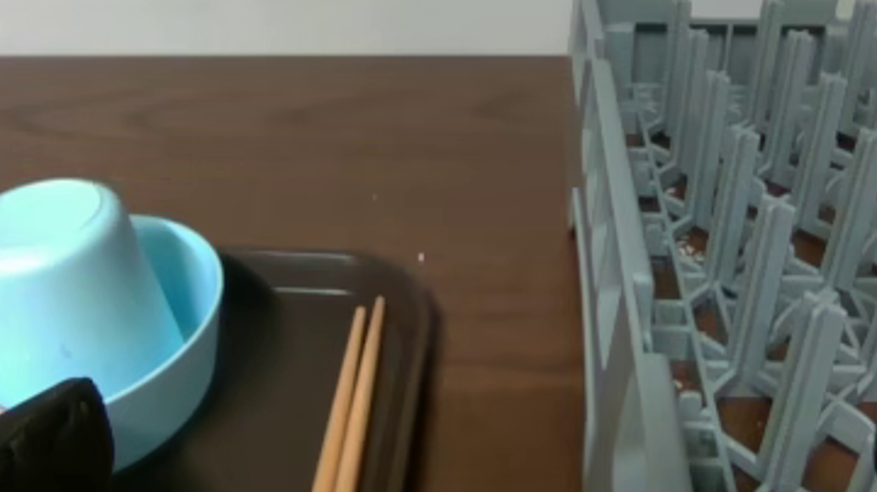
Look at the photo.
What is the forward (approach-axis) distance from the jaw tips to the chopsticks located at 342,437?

15.1cm

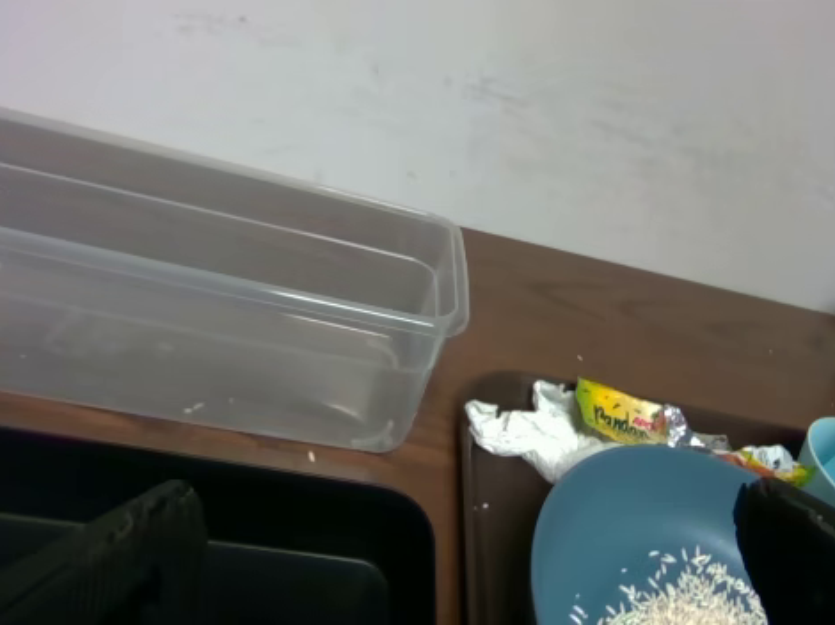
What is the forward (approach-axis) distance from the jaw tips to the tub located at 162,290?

15.4cm

